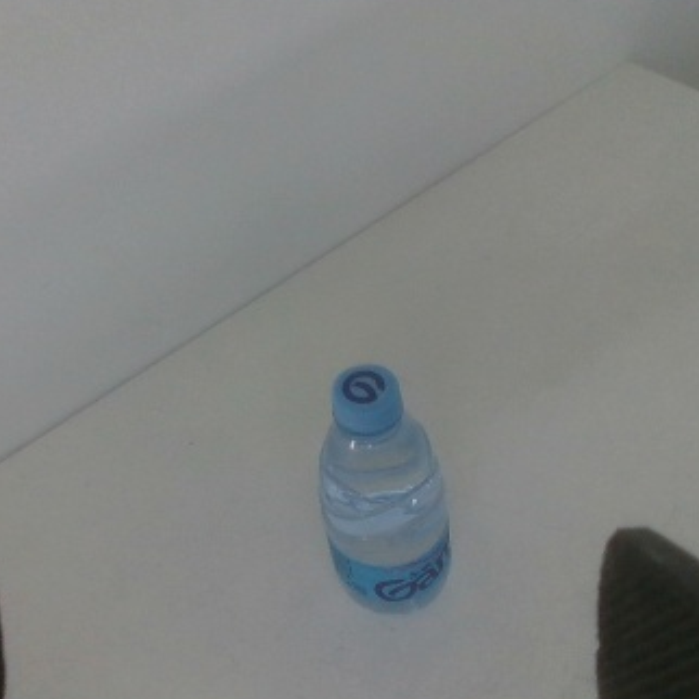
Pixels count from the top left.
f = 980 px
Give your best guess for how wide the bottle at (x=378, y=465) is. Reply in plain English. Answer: I'd say 0.062 m.
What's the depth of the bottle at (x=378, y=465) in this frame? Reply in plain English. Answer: It's 0.459 m away.
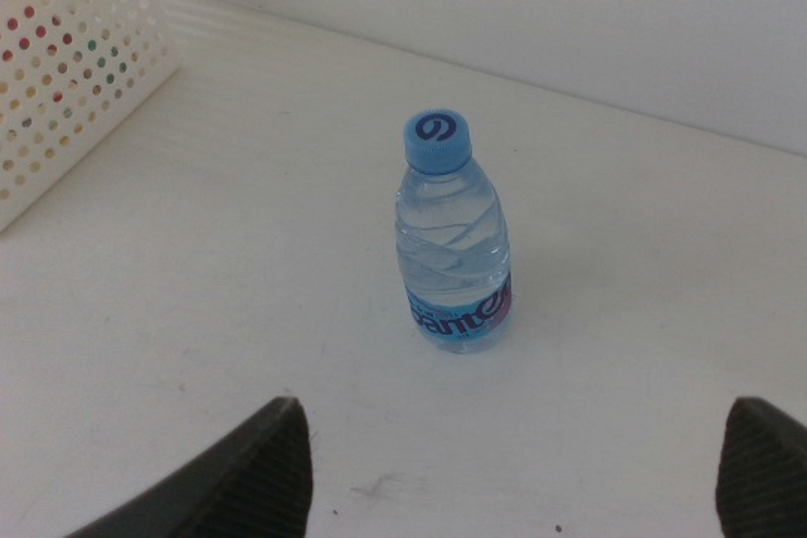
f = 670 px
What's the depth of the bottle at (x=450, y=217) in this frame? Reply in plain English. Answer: It's 0.335 m away.
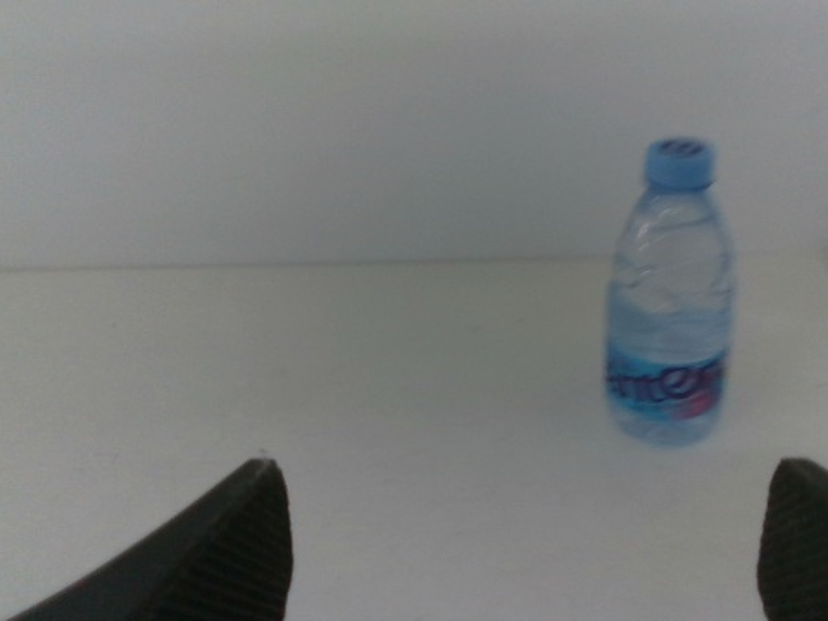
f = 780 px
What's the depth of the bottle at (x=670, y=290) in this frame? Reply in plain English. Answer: It's 0.369 m away.
